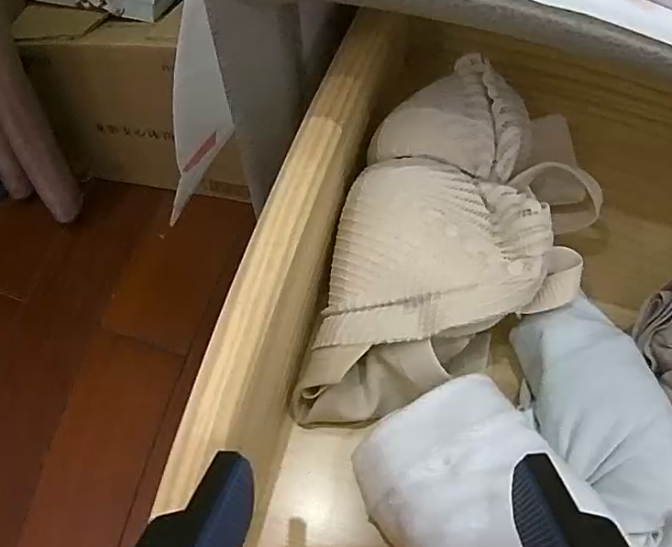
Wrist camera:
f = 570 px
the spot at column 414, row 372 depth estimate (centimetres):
20.3
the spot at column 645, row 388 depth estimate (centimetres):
18.5
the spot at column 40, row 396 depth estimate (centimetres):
56.1
